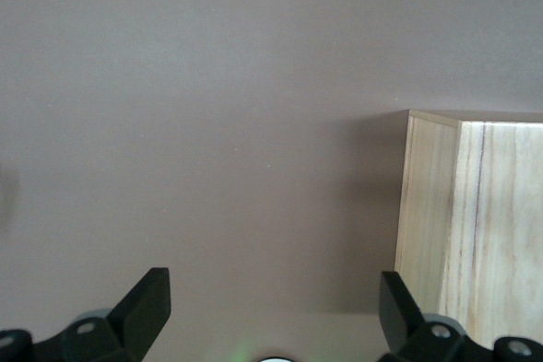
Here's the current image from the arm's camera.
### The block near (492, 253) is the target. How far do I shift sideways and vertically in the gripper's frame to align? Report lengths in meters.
0.264 meters to the right and 0.090 meters down

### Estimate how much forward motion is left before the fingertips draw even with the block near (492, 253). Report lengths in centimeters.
approximately 29.2 centimeters

